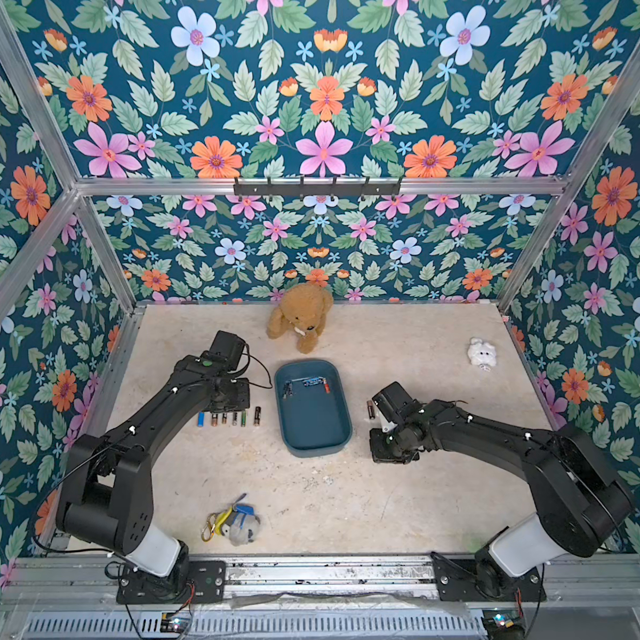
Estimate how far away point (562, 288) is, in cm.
100.8
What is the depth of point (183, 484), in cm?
88.3
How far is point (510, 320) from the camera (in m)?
1.245
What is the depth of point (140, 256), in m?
1.132
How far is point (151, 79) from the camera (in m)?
0.783
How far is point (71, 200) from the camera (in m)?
0.949
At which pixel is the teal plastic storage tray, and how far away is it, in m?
(316, 423), 0.947 m
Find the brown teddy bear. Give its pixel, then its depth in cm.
(301, 311), 97.9 cm
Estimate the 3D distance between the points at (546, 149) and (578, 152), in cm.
7.3
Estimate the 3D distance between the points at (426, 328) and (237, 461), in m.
0.666
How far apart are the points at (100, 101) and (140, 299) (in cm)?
58.8
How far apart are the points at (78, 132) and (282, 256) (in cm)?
56.4
